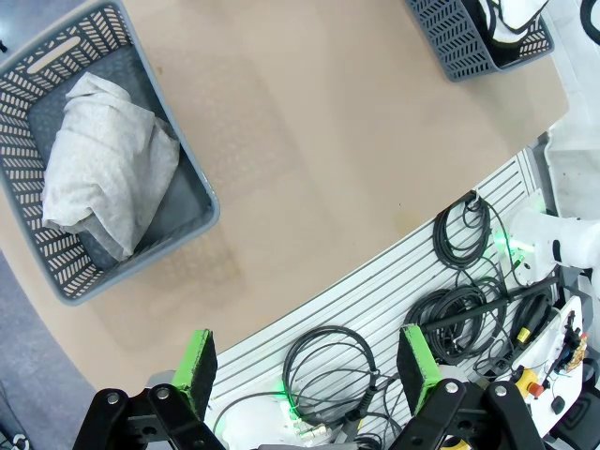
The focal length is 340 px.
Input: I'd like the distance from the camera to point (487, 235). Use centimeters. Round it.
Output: About 74 cm.
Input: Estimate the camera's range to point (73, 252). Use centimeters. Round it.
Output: It's 39 cm away.
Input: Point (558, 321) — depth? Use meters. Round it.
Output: Estimated at 0.80 m.
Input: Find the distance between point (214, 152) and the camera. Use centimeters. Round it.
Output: Around 46 cm.
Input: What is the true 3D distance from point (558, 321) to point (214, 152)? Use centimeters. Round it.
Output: approx 105 cm
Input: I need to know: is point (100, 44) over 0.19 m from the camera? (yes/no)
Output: yes
